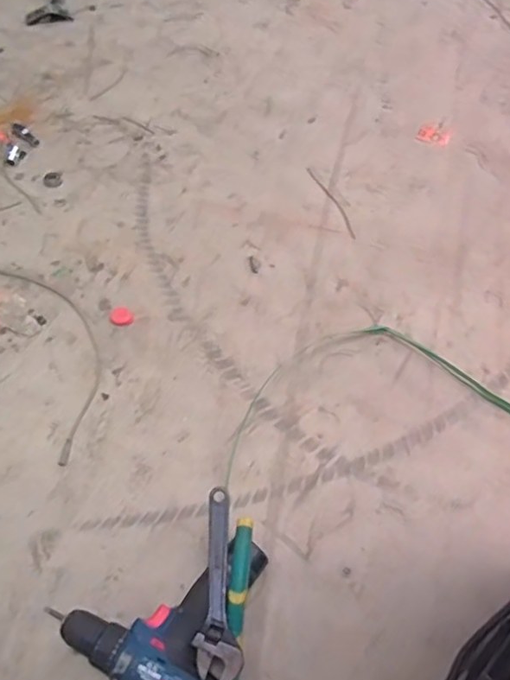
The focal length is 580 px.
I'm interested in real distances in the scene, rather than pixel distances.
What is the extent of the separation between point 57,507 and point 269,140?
0.848m

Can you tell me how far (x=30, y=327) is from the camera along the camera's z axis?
35.45 inches

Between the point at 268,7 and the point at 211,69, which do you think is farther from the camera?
the point at 268,7

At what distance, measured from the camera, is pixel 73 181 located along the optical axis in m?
1.114

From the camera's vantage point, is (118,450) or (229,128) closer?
(118,450)

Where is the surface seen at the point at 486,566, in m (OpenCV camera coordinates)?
(0.289, 0.283, 0.722)

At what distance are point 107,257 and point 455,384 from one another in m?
0.610

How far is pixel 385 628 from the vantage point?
26.42 inches

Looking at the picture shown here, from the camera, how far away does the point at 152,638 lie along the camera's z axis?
61.2 cm

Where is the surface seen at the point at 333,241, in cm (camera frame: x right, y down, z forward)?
(14.2, -17.8, 105.4)

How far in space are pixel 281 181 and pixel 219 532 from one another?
0.749 metres

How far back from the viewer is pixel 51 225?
104.2 centimetres

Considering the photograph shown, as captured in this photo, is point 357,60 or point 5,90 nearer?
point 5,90

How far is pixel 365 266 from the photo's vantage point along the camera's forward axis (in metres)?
1.019

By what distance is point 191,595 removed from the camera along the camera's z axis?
25.09 inches

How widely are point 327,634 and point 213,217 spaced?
0.724 m

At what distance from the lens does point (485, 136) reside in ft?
4.237

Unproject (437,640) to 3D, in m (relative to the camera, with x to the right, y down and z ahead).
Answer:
(0.212, 0.348, 0.668)

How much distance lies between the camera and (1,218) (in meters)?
1.043

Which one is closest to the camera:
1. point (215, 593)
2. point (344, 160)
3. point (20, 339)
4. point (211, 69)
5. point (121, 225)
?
point (215, 593)

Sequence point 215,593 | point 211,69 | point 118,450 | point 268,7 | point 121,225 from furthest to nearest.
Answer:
1. point 268,7
2. point 211,69
3. point 121,225
4. point 118,450
5. point 215,593

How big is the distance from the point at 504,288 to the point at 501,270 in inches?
1.67

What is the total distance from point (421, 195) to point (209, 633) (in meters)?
0.892
